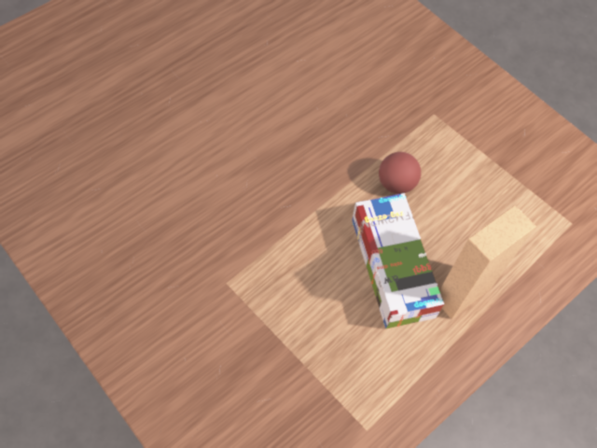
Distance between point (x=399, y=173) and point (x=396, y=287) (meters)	0.188
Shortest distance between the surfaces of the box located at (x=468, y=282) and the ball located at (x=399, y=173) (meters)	0.153
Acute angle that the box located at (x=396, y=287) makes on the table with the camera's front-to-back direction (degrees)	16
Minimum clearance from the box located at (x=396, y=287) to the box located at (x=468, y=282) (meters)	0.007
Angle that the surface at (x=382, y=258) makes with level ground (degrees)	0
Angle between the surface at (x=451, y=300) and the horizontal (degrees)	90
